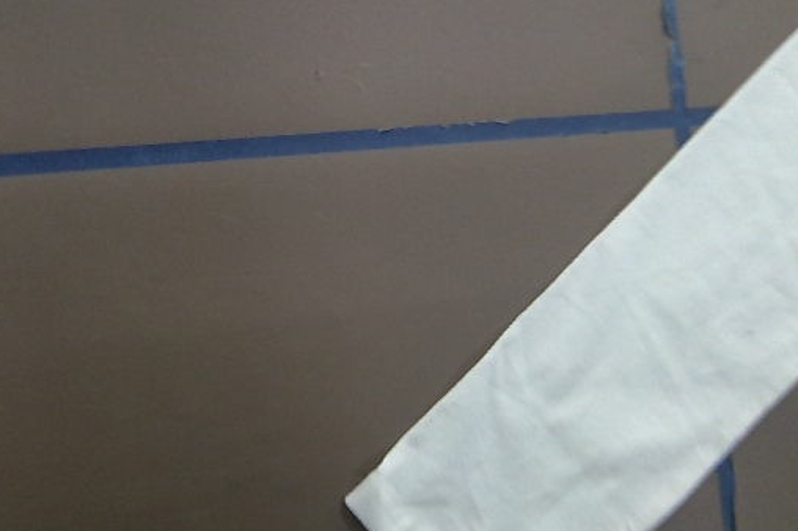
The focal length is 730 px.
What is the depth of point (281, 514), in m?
0.305
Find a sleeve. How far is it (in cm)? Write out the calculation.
Location: (610, 439)
Endpoints: (566, 270), (741, 439)
Size in the image = sqrt((741 - 566)**2 + (439 - 270)**2) = 243 px
True size ~ 11.7 cm
Distance = focal length * true size / size in the image = 730 * 11.7 / 243 = 35.1 cm
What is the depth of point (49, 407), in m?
0.292
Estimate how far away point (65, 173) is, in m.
0.297
